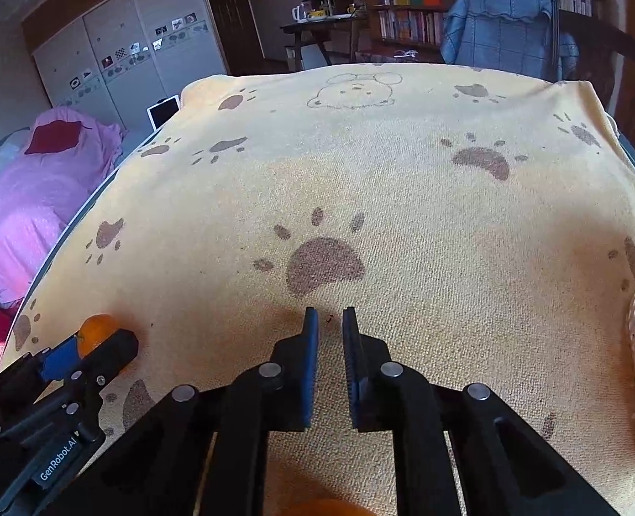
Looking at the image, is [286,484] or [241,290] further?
[241,290]

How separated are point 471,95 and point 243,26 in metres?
5.610

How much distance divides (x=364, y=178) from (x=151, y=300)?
173 millimetres

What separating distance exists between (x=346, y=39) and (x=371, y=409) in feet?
10.079

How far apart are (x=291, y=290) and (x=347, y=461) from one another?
3.68 inches

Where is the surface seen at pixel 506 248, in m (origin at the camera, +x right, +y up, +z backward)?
(0.109, 0.004, -0.136)

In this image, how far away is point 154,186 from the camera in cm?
25.4

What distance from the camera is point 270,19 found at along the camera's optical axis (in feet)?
10.706

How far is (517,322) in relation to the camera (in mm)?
112

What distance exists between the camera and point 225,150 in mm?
249

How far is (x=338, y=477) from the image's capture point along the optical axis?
9.3cm

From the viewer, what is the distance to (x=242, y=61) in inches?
140.82

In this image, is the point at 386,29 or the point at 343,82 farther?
the point at 386,29

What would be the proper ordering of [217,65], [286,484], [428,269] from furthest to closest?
[217,65] → [428,269] → [286,484]

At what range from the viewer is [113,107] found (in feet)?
8.081

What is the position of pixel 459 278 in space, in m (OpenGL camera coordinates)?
(0.074, -0.011, -0.135)

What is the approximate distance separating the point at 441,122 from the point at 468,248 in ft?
0.477

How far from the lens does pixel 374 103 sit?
0.264 m

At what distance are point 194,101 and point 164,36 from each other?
3448mm

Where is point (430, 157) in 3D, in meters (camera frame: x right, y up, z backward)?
(0.085, 0.075, -0.190)

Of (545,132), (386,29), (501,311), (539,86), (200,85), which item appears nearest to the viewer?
(501,311)

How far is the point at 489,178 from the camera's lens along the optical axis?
165mm

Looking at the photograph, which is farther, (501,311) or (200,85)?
(200,85)
